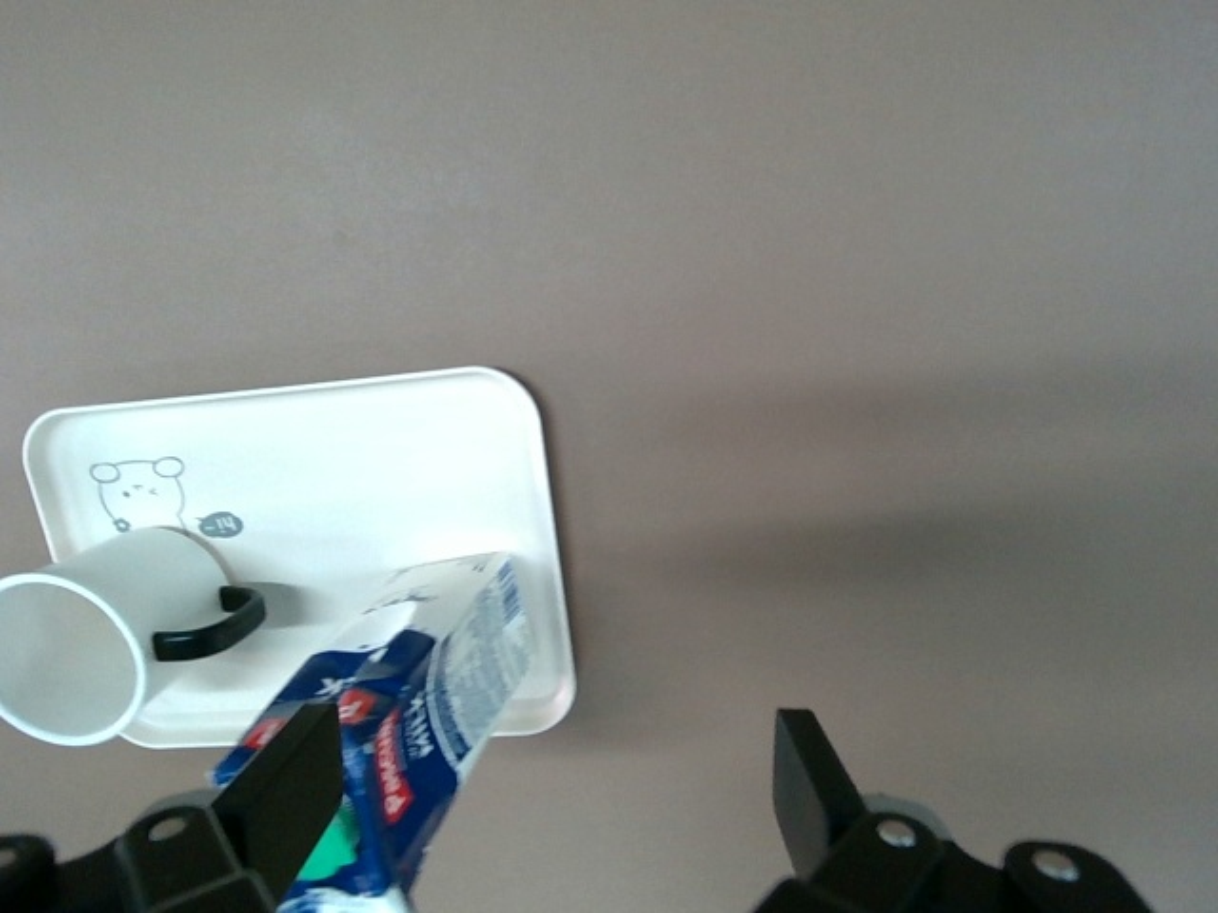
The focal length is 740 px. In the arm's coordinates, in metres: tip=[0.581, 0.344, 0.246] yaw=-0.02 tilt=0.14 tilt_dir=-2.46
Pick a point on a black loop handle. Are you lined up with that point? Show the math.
Black loop handle: pixel (242, 603)
Going straight down, the gripper lands at: (637, 476)
Gap right in the picture: about -0.223 m
Gap up in the picture: about -0.071 m
Picture right, in the arm's axes = (cos(yaw), sin(yaw)) = (cos(-0.02), sin(-0.02)) = (1.000, -0.020)
Picture up, in the arm's axes = (-sin(yaw), cos(yaw)) = (0.020, 1.000)
Move = gap right * picture right + gap up * picture up = -0.223 * (1.000, -0.020) + (-0.071) * (0.020, 1.000) = (-0.224, -0.067) m
Target = tip + move = (0.581, 0.344) + (-0.224, -0.067) = (0.357, 0.277) m
Length of the move = sqrt((-0.224)^2 + (-0.067)^2) = 0.234 m
Lined up (within 0.02 m)? 0.234 >= 0.02, so no
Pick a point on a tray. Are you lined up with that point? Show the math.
Tray: pixel (318, 485)
Going straight down, the gripper lands at: (637, 476)
Gap right in the picture: about -0.182 m
Gap up in the picture: about -0.007 m
Picture right, in the arm's axes = (cos(yaw), sin(yaw)) = (cos(-0.02), sin(-0.02)) = (1.000, -0.020)
Picture up, in the arm's axes = (-sin(yaw), cos(yaw)) = (0.020, 1.000)
Move = gap right * picture right + gap up * picture up = -0.182 * (1.000, -0.020) + (-0.007) * (0.020, 1.000) = (-0.182, -0.003) m
Target = tip + move = (0.581, 0.344) + (-0.182, -0.003) = (0.399, 0.341) m
Length of the move = sqrt((-0.182)^2 + (-0.003)^2) = 0.182 m
Lined up (within 0.02 m)? 0.182 >= 0.02, so no
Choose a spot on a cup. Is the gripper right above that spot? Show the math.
Cup: pixel (61, 666)
Going straight down, the gripper lands at: (637, 476)
Gap right in the picture: about -0.316 m
Gap up in the picture: about -0.099 m
Picture right, in the arm's axes = (cos(yaw), sin(yaw)) = (cos(-0.02), sin(-0.02)) = (1.000, -0.020)
Picture up, in the arm's axes = (-sin(yaw), cos(yaw)) = (0.020, 1.000)
Move = gap right * picture right + gap up * picture up = -0.316 * (1.000, -0.020) + (-0.099) * (0.020, 1.000) = (-0.318, -0.093) m
Target = tip + move = (0.581, 0.344) + (-0.318, -0.093) = (0.263, 0.251) m
Length of the move = sqrt((-0.318)^2 + (-0.093)^2) = 0.331 m
Lined up (within 0.02 m)? 0.331 >= 0.02, so no
